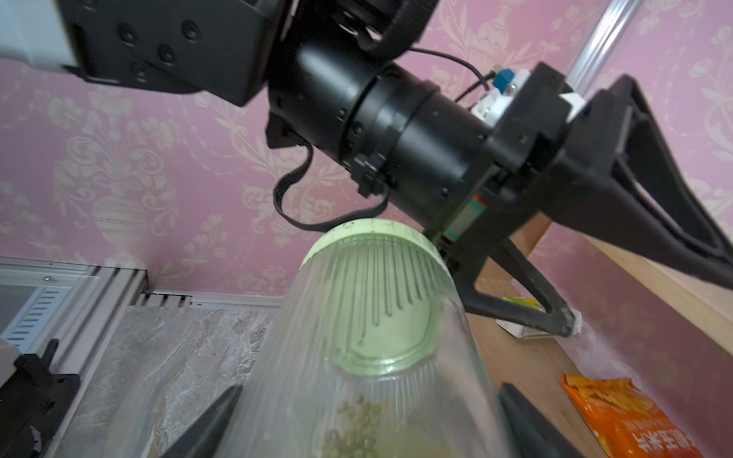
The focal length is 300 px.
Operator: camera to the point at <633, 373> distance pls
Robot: ~448 millimetres.
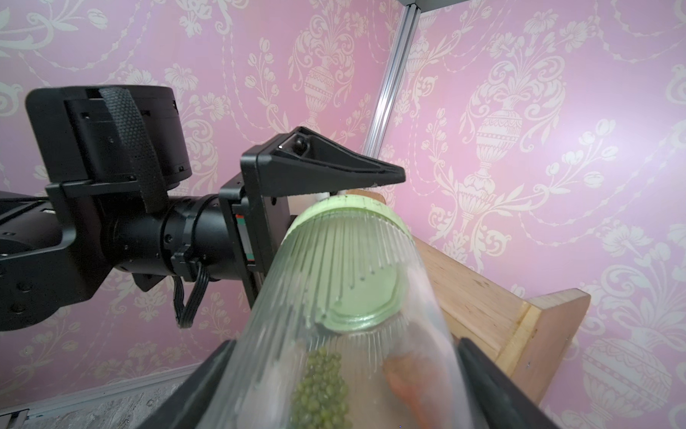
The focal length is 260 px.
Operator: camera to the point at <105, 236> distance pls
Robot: ~172 millimetres.
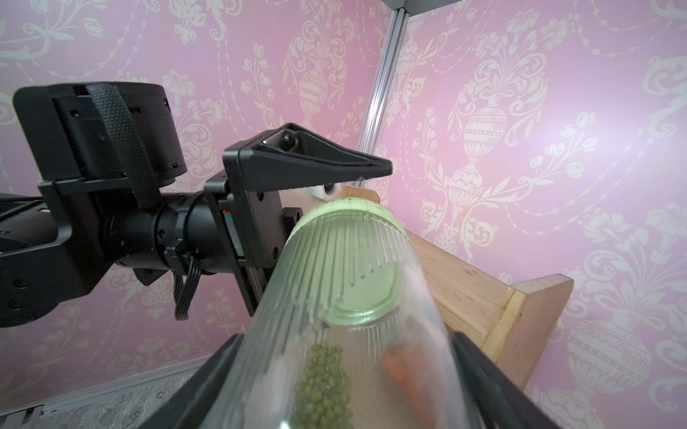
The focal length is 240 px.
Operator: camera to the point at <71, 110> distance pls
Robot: ~132 millimetres.
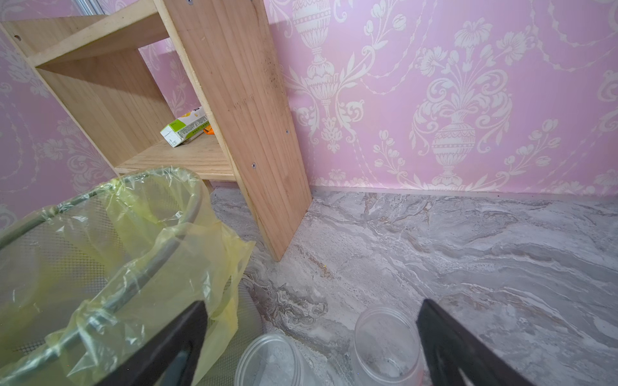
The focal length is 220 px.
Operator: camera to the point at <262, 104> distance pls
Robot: ~387 millimetres.
